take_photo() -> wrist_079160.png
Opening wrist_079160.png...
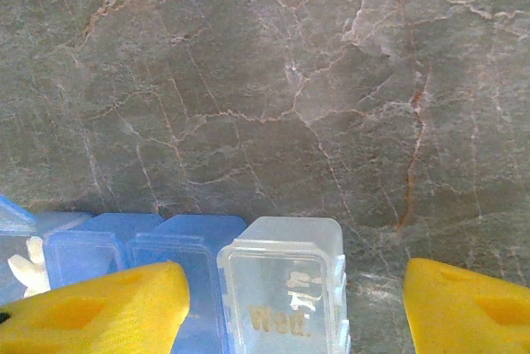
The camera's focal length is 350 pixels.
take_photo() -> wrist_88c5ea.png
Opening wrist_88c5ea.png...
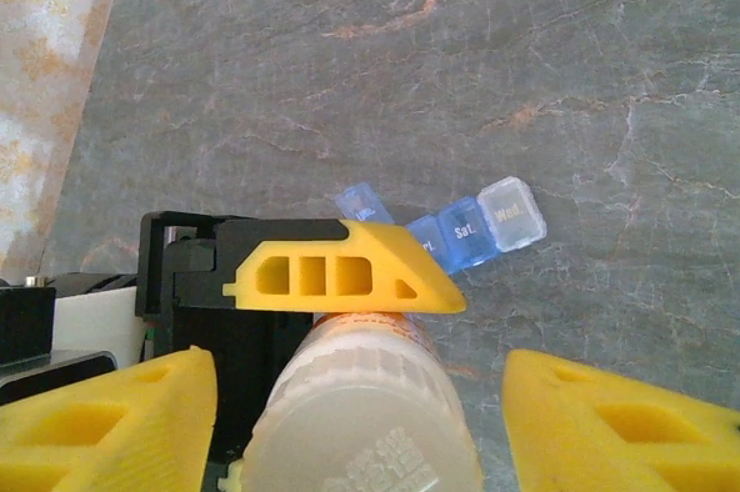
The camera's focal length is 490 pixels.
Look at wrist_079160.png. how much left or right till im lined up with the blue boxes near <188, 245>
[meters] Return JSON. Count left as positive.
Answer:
{"left_m": 0.027}
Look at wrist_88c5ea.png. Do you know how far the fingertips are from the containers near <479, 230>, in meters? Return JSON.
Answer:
{"value_m": 0.215}
